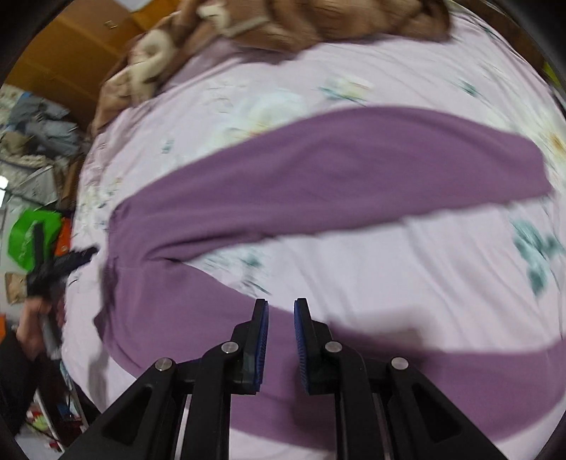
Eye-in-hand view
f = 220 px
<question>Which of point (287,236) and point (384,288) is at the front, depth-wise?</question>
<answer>Point (384,288).</answer>
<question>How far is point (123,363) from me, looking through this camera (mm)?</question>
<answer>Approx. 283 mm.</answer>
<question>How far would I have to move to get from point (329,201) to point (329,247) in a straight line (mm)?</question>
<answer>Approx. 52 mm.</answer>
